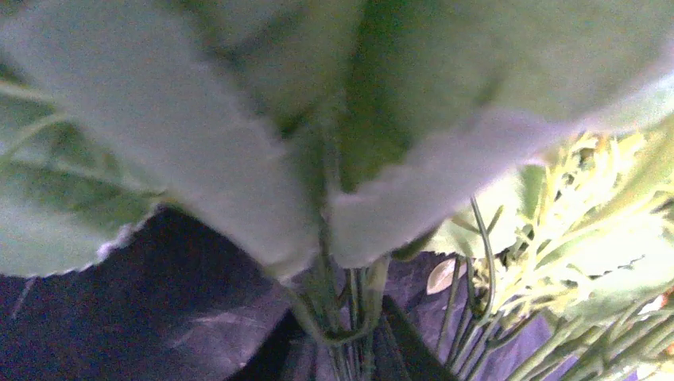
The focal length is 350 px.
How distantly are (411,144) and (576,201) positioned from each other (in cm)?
7.5

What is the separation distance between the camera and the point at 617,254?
11.5 centimetres

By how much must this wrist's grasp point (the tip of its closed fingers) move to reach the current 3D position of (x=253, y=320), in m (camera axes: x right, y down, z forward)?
(-0.027, 0.004, 0.006)

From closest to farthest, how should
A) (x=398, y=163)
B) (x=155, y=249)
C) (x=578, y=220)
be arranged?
(x=398, y=163)
(x=155, y=249)
(x=578, y=220)

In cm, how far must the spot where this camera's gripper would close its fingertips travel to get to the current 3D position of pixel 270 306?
2.5

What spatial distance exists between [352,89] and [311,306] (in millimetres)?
48

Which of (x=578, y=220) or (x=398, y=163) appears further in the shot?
(x=578, y=220)

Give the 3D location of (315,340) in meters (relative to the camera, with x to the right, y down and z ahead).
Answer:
(-0.005, 0.029, 0.067)

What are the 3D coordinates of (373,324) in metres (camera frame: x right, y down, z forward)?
(0.007, 0.029, 0.073)

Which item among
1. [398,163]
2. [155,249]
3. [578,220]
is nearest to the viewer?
[398,163]

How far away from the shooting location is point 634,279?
4.75 inches

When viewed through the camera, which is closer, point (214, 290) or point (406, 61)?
point (406, 61)

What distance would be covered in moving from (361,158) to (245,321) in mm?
64

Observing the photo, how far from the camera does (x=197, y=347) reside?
9.3 cm

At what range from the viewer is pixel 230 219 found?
0.07 meters

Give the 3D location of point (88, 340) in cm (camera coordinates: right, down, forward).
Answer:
(-5.8, 3.5, 7.9)

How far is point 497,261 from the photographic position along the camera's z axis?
0.12 metres

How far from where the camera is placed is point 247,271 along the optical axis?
101mm

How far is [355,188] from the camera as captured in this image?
6.5 centimetres

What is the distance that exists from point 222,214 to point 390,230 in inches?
1.31

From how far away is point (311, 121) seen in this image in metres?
0.07

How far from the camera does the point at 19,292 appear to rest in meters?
0.07

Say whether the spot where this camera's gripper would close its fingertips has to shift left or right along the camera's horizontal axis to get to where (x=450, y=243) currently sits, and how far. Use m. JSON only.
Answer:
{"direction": "right", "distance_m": 0.036}

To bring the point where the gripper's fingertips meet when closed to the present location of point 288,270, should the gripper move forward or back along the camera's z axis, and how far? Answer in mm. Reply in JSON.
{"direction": "back", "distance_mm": 22}

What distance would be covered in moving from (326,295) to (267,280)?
31mm

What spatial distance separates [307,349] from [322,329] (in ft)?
0.03

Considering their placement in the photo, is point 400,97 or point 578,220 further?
point 578,220
